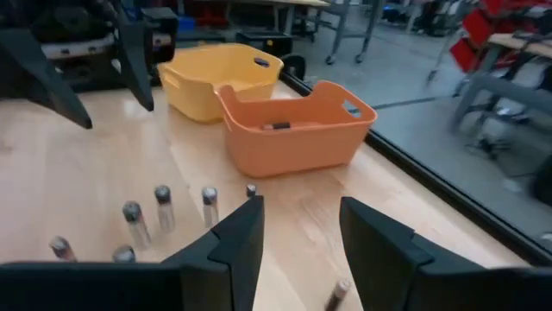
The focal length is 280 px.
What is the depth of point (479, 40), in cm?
311.5
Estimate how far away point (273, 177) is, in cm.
37.1
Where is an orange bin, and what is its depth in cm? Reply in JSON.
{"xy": [290, 135], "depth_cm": 32.3}
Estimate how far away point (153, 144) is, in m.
0.394
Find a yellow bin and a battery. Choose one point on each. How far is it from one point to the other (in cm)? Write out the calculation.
Yellow bin: pixel (205, 67), depth ≈ 54.6 cm
Battery: pixel (131, 208), depth ≈ 23.7 cm
Gap across the image ≈ 21.8 cm
Depth gap = 54.6 - 23.7 = 30.9 cm
Straight-line distance = sqrt(gap across the image^2 + depth gap^2) = sqrt(21.8^2 + 30.9^2) = 37.8 cm
